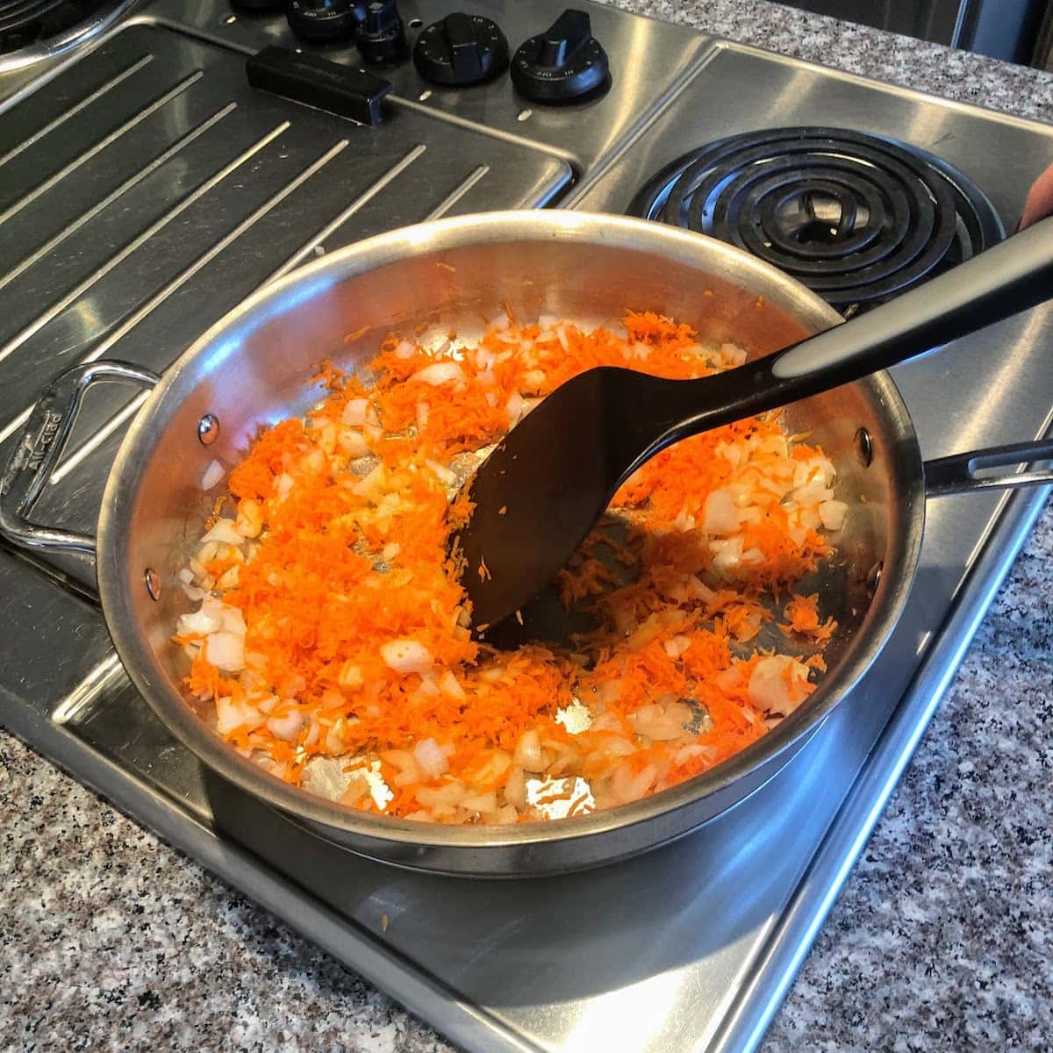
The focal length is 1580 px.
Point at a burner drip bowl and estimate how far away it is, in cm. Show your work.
Pixel: (828, 210)
Edge pixels: (648, 181), (1002, 235)
Span in the image = sqrt((1002 - 648)^2 + (235 - 181)^2) = 358 px
Physical span ≈ 16.3 cm
Depth = focal length * physical span / span in the image = 1580 * 16.3 / 358 = 71.9 cm
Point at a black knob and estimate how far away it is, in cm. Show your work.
Pixel: (562, 61)
Edge pixels: (518, 89), (595, 38)
Span in the image = sqrt((595 - 518)^2 + (89 - 38)^2) = 92 px
Physical span ≈ 4.6 cm
Depth = focal length * physical span / span in the image = 1580 * 4.6 / 92 = 79.0 cm
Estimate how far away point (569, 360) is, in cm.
69.8
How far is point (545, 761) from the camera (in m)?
0.59
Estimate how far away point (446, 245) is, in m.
0.68
